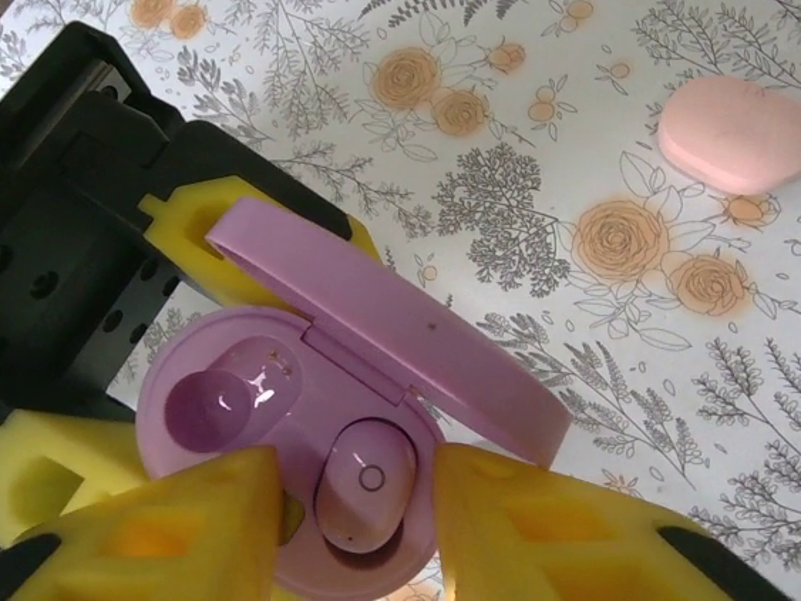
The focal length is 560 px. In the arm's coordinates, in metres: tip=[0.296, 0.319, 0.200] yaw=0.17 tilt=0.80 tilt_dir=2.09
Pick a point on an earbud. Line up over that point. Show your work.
Earbud: pixel (366, 486)
Going straight down, the gripper lands at: (356, 470)
Error right in the image ~ 0.002 m
Error up in the image ~ -0.002 m
Image right, in the arm's axes = (cos(yaw), sin(yaw)) = (cos(0.17), sin(0.17)) = (0.986, 0.169)
Image up, in the arm's axes = (-sin(yaw), cos(yaw)) = (-0.169, 0.986)
Move = error right * image right + error up * image up = 0.002 * (0.986, 0.169) + (-0.002) * (-0.169, 0.986) = (0.002, -0.002) m
Target = tip + move = (0.296, 0.319) + (0.002, -0.002) = (0.298, 0.317) m
Length of the move = sqrt(0.002**2 + (-0.002)**2) = 0.003 m
Already lined up (within 0.02 m)? 0.003 < 0.02, so yes
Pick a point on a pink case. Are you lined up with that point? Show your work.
Pink case: pixel (293, 379)
Going straight down, the gripper lands at: (356, 470)
Error right in the image ~ -0.011 m
Error up in the image ~ 0.015 m
Image right, in the arm's axes = (cos(yaw), sin(yaw)) = (cos(0.17), sin(0.17)) = (0.986, 0.169)
Image up, in the arm's axes = (-sin(yaw), cos(yaw)) = (-0.169, 0.986)
Move = error right * image right + error up * image up = -0.011 * (0.986, 0.169) + 0.015 * (-0.169, 0.986) = (-0.013, 0.013) m
Target = tip + move = (0.296, 0.319) + (-0.013, 0.013) = (0.283, 0.332) m
Length of the move = sqrt((-0.013)**2 + 0.013**2) = 0.018 m
Lined up (within 0.02 m)? 0.018 < 0.02, so yes
